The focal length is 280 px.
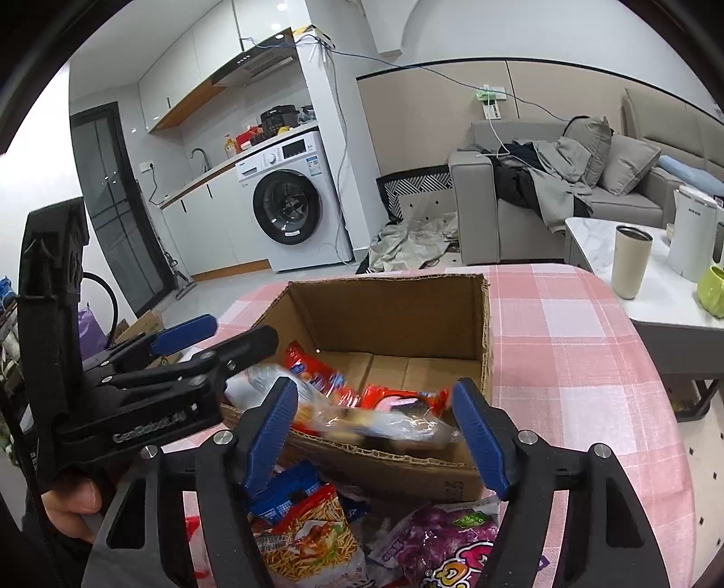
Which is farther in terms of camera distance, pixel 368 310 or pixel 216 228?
pixel 216 228

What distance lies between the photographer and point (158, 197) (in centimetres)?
207.8

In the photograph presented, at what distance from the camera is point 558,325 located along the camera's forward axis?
1.053ft

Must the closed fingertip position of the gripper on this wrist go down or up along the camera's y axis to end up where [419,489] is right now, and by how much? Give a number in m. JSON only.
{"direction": "down", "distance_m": 0.074}

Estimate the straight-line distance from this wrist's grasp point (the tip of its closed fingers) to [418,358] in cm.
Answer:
20.3

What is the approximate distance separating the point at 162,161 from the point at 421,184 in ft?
9.005

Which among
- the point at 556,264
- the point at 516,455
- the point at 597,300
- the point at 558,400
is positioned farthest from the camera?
the point at 556,264

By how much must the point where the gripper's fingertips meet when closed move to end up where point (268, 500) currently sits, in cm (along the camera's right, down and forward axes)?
(-7.4, 9.1, 2.0)

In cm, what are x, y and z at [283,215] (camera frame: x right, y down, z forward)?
(-67.7, -72.7, 189.9)

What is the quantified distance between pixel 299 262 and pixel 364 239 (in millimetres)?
582

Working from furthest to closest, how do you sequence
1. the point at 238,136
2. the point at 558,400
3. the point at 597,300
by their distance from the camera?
the point at 238,136 → the point at 597,300 → the point at 558,400

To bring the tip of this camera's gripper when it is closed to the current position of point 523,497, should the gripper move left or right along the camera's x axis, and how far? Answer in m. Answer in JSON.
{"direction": "right", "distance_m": 0.036}

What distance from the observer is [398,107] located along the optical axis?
1.696 m

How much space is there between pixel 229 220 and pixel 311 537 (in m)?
2.438

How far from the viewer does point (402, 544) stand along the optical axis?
0.463ft

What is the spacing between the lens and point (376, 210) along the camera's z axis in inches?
77.21

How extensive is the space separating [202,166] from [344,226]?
6.538ft

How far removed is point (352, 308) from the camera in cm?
30.9

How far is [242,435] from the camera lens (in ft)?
0.234

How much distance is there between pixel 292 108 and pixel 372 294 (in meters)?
2.144

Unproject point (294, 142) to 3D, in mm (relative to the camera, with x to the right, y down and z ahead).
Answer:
(-523, -1116, 1508)

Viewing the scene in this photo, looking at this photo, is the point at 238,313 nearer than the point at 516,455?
No

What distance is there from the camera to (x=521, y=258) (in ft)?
4.555

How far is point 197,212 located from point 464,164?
227.7 cm

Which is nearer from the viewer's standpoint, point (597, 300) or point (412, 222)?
point (597, 300)

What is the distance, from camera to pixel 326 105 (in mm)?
1371

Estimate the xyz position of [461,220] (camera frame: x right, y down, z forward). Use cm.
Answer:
(48.3, -51.5, 142.8)
